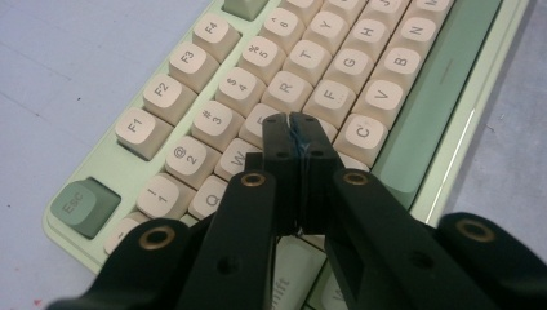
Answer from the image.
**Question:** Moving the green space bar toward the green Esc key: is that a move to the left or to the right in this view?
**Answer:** left

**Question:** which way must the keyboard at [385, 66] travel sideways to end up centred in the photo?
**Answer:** left

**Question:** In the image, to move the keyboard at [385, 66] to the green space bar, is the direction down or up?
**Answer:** down

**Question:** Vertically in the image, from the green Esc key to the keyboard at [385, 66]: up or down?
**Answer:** up

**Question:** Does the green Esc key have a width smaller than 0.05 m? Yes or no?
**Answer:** yes

